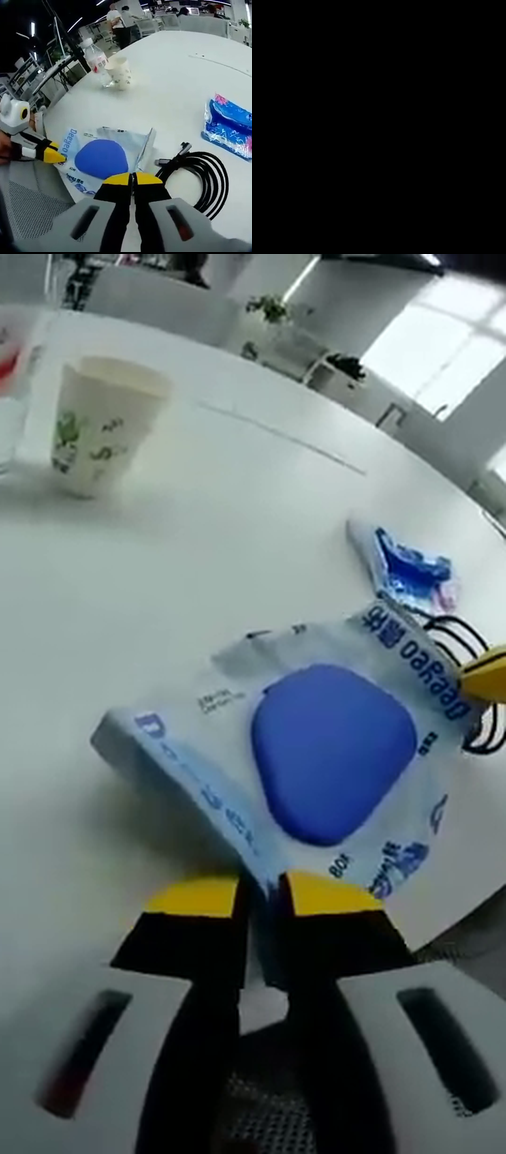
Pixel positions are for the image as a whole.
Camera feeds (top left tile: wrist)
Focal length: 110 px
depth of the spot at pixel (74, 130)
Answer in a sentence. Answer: I'd say 9.3 inches.
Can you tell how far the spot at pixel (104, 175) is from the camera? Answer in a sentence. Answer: I'd estimate 6.6 inches.
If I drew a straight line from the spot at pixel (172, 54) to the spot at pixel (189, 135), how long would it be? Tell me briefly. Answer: About 14.3 inches apart.
